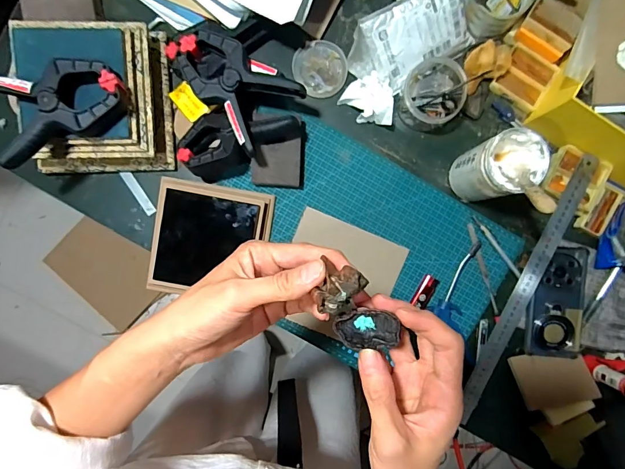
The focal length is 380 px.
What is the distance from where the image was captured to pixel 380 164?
1.909ft

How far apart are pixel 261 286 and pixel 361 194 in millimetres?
373

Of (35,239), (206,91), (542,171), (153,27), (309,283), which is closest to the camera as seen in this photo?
(309,283)

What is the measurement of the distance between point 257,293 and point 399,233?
385 millimetres

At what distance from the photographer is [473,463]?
132.0 centimetres

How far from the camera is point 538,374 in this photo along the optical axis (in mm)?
549

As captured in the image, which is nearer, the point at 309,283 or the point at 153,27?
the point at 309,283

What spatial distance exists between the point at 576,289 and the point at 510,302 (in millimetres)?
101

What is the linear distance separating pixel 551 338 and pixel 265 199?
0.473 m

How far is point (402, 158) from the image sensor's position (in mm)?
583

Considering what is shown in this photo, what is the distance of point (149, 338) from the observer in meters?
0.254

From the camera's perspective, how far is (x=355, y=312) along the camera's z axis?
0.817 feet

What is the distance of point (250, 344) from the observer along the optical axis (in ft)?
3.490

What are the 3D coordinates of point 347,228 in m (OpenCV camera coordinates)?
(0.055, -0.006, 0.584)

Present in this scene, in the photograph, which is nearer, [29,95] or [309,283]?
[309,283]

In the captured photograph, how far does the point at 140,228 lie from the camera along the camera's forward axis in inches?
23.05

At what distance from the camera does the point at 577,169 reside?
538mm

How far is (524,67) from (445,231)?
260mm

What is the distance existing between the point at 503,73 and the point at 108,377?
0.604 m

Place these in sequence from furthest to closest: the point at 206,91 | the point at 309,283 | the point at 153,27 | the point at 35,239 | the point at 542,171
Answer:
the point at 35,239, the point at 153,27, the point at 206,91, the point at 542,171, the point at 309,283

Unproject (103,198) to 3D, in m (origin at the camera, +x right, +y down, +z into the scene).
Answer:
(-0.310, -0.051, 0.586)

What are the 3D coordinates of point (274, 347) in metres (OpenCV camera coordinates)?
(-0.123, 0.377, 1.236)

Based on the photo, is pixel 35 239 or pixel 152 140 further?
pixel 35 239
